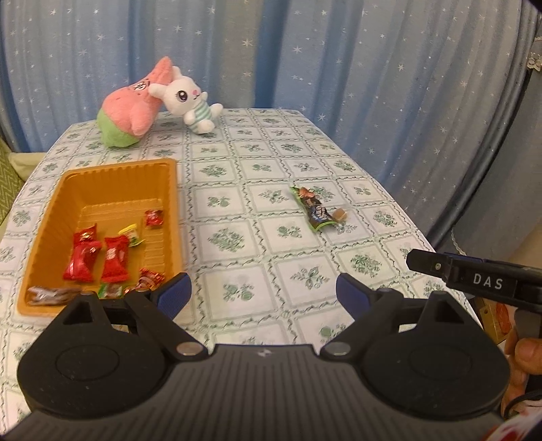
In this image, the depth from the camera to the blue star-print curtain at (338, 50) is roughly 29.7 inches.
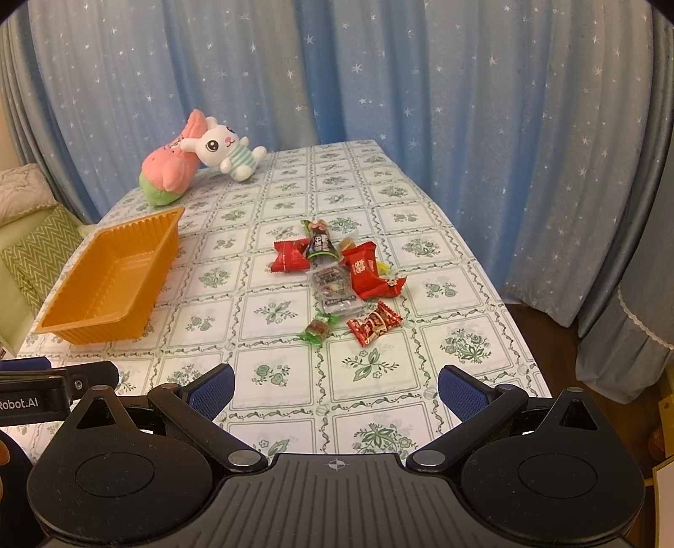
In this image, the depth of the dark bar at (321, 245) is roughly 17.6 inches.
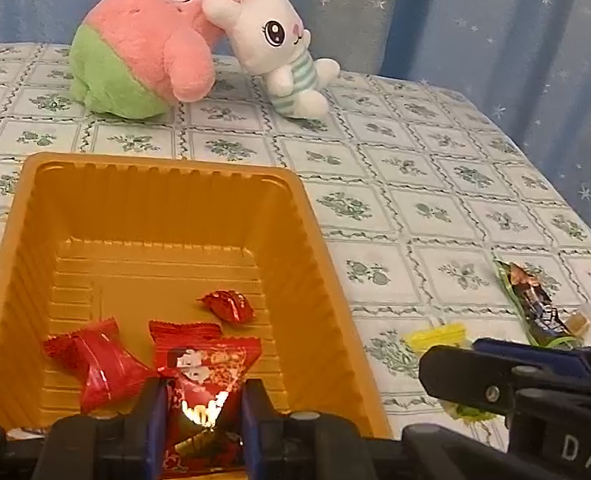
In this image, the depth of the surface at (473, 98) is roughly 38.1 inches.
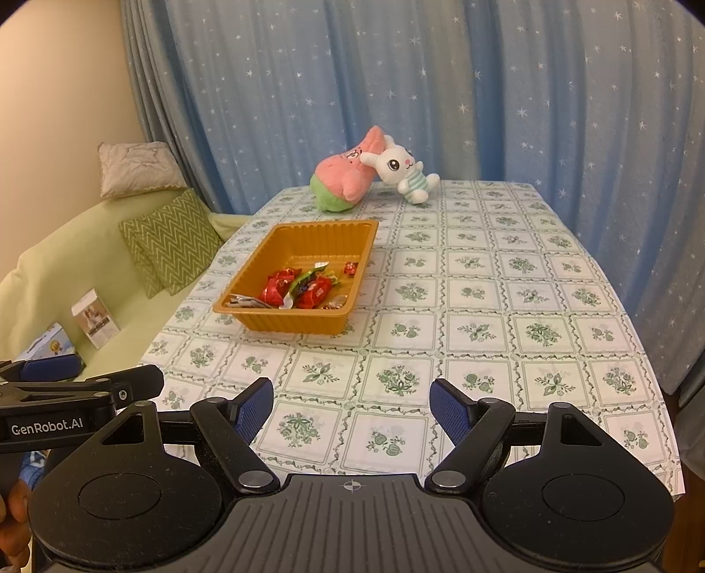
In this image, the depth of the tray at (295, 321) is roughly 18.4 inches.
